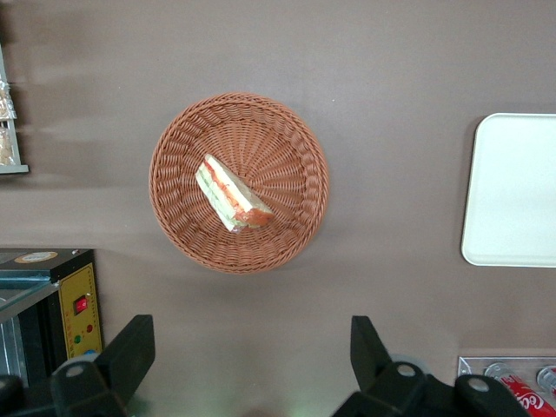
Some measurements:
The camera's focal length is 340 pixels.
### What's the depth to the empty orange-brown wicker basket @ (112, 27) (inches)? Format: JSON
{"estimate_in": null}

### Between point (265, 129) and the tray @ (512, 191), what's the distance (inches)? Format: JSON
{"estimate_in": 17.4}

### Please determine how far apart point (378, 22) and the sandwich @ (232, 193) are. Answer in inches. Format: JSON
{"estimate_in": 14.4}

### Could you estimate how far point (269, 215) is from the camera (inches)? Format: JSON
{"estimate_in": 21.6}

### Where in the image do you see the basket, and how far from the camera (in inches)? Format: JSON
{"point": [295, 129], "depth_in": 21.1}

